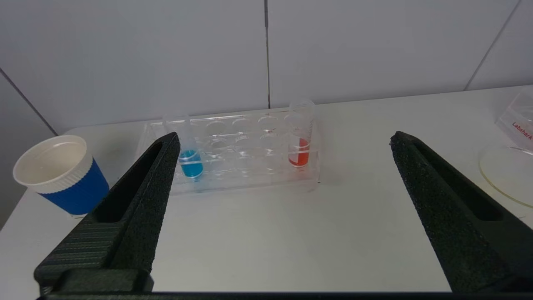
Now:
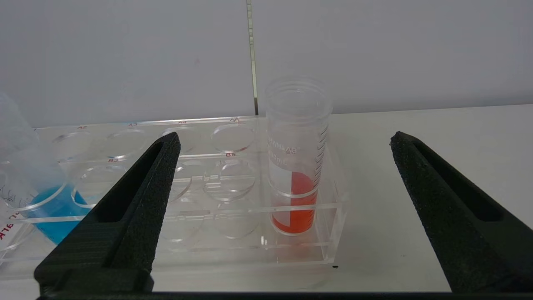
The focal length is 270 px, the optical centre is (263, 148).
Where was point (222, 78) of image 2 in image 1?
[249, 84]
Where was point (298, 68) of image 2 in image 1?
[295, 75]
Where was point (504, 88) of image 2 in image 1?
[421, 81]
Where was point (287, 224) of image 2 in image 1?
[296, 161]
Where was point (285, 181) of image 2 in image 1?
[296, 140]
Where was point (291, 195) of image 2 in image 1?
[299, 146]
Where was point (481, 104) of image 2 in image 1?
[409, 91]
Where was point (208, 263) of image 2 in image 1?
[255, 186]
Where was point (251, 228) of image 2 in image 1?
[275, 169]
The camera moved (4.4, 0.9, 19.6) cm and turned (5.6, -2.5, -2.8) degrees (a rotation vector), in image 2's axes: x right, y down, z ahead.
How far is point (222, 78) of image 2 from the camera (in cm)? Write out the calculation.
In image 1: (249, 84)
Lens distortion: small
Corrected for the turn = (249, 84) rotated by (-5.6, 2.5, 2.8) degrees = (263, 111)
Shift in x = 263 - 222 = 41 px
Pixels from centre = 263 - 263 = 0 px
Depth = (focal length · move right - pixels from centre · move ahead) / shift = (270 · 4.4 - 0 · 19.6) / 41 = (1188 - 0) / 41 = 1188 / 41 = 29.0 cm
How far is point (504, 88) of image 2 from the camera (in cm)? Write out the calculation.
In image 1: (421, 81)
Lens distortion: small
Corrected for the turn = (421, 81) rotated by (-5.6, 2.5, 2.8) degrees = (437, 115)
Shift in x = 437 - 504 = -67 px
Pixels from centre = 437 - 263 = 174 px
Depth = (focal length · move right - pixels from centre · move ahead) / shift = (270 · 4.4 - 174 · 19.6) / (-67) = (1188 - 3410.4) / (-67) = -2222.4 / (-67) = 33.2 cm
